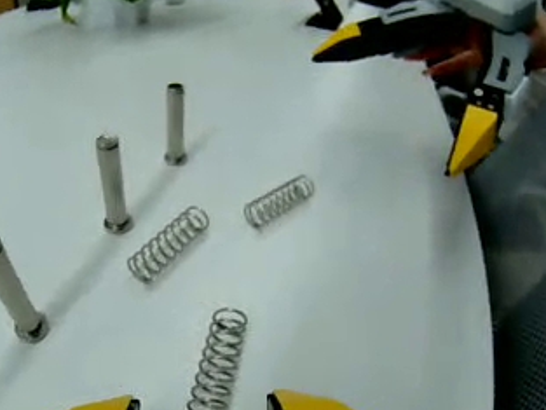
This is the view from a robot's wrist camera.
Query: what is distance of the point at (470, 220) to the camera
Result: 27.3 cm
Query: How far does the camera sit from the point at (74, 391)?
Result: 12.4 cm
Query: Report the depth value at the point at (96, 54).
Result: 45.6 cm
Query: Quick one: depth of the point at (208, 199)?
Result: 23.7 cm
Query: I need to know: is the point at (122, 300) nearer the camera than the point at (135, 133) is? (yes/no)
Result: Yes
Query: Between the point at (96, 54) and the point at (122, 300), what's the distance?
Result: 42.9 cm
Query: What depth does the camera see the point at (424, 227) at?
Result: 25.3 cm
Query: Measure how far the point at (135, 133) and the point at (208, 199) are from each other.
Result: 10.7 cm
